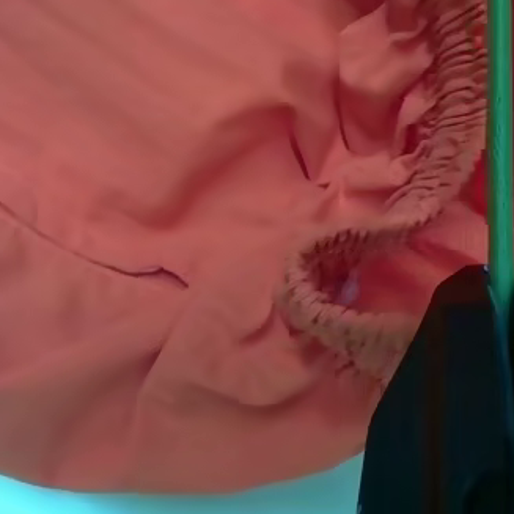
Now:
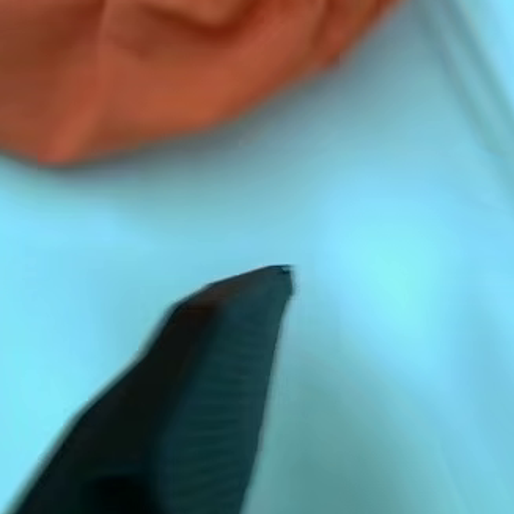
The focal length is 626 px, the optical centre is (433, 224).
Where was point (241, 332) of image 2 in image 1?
on the gripper
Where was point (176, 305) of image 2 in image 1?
on the gripper
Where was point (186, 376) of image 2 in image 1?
on the gripper
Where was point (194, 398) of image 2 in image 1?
on the gripper
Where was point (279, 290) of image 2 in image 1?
on the gripper
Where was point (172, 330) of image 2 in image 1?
on the gripper
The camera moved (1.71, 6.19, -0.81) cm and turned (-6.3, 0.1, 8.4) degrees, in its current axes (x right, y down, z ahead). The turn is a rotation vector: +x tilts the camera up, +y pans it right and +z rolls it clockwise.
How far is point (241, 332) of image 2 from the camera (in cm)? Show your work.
Match in image 1: it moves with the camera, so can't triangulate
Depth by eye ≈ 7.9 cm
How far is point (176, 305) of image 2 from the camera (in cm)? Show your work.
Match in image 1: it moves with the camera, so can't triangulate
Depth by eye ≈ 7.8 cm
